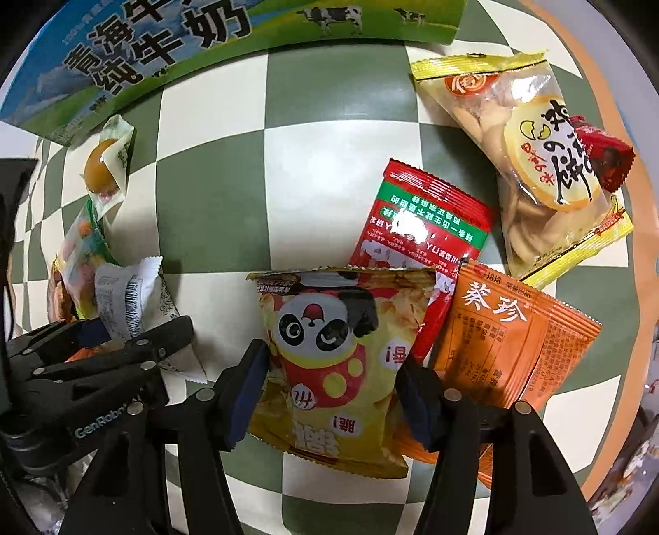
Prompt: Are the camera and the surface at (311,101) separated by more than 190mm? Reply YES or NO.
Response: NO.

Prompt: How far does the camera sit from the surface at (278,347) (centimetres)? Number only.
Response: 9.9

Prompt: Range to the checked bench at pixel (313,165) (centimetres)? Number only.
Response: 11.2

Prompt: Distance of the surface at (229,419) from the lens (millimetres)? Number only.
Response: 67

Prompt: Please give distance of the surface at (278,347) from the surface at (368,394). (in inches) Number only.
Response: 1.6

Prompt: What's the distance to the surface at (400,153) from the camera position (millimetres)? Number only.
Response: 104

